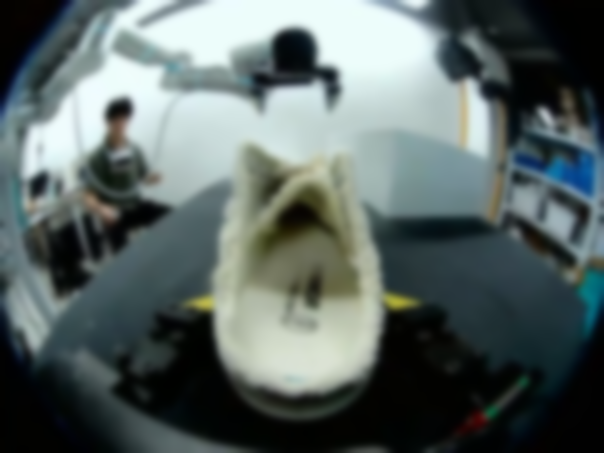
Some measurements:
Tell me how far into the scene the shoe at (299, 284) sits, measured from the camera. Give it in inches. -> 4.5
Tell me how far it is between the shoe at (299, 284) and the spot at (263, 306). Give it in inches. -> 1.1
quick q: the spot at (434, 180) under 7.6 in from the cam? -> No.
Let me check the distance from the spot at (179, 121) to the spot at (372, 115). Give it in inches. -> 61.2
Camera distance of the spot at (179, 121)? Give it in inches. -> 49.1
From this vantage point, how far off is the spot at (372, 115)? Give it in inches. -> 51.3
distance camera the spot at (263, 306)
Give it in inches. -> 3.7
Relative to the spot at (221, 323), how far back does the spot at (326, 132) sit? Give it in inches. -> 51.7
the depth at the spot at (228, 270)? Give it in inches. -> 3.1
